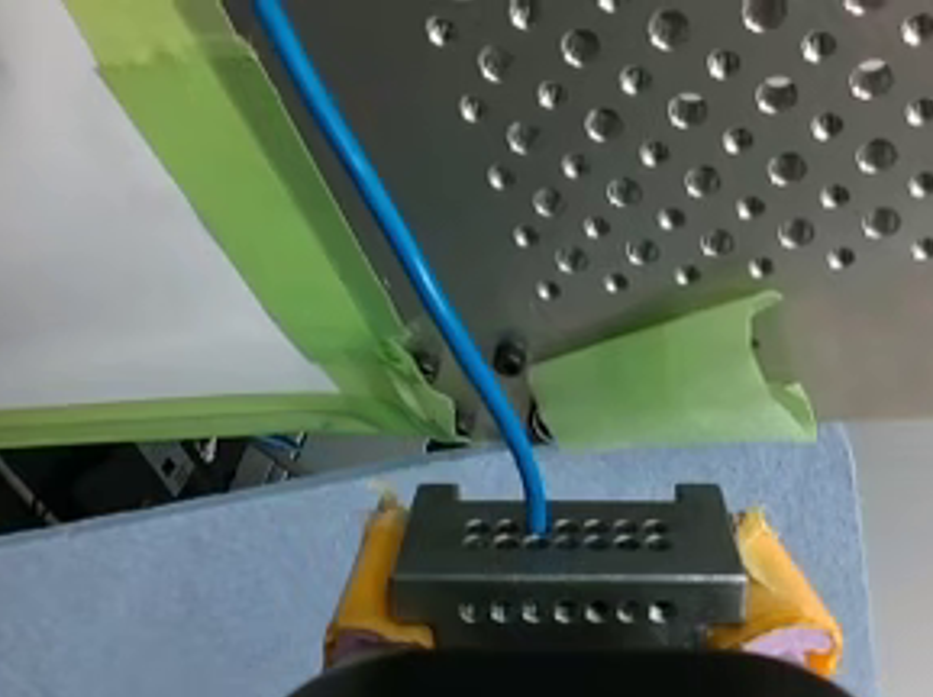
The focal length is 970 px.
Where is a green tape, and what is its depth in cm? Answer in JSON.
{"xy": [666, 385], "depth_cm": 28.4}
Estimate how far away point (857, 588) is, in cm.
38.2
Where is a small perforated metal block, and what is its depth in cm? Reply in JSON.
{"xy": [624, 582], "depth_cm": 10.6}
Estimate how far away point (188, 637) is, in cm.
40.2
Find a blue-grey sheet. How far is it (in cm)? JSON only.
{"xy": [92, 646], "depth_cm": 40.7}
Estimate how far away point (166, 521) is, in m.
0.360
